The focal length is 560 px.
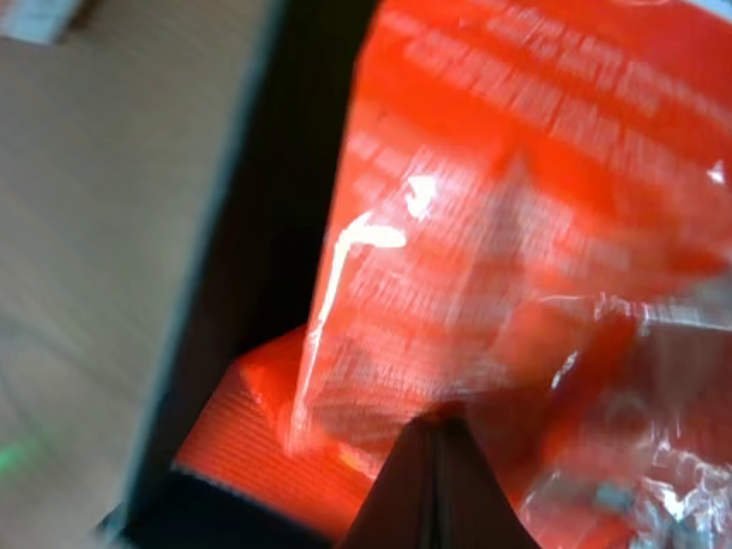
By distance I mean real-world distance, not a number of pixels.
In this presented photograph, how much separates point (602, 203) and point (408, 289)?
3.1cm

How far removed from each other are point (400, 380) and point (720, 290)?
5.0 centimetres

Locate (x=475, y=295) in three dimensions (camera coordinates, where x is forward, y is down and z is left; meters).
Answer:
(0.082, 0.003, -0.016)

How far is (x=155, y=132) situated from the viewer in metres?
0.20

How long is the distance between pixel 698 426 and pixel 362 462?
0.06 metres

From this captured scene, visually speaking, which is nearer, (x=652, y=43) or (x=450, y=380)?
(x=652, y=43)

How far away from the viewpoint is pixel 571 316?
0.260 ft

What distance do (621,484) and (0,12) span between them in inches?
8.61

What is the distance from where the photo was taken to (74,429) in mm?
283

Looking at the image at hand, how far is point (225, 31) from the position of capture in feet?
0.58

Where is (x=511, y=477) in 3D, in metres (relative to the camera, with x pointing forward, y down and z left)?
(0.094, 0.035, -0.025)

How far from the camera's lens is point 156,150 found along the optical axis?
206 mm

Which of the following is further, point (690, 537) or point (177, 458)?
point (177, 458)

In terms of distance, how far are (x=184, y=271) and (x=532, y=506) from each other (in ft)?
0.53

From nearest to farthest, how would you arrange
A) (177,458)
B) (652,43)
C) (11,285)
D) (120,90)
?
(652,43) < (177,458) < (120,90) < (11,285)

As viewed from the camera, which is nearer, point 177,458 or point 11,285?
point 177,458

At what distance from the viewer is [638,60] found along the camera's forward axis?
63 mm

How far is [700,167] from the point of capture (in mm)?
64

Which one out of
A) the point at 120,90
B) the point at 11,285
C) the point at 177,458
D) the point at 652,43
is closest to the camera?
the point at 652,43

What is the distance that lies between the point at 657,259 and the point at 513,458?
1.64 inches

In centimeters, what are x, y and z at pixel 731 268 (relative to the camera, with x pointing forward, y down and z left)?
(6.9, -0.1, -4.8)

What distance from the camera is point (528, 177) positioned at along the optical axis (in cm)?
7.3

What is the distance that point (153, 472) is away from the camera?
0.12 m
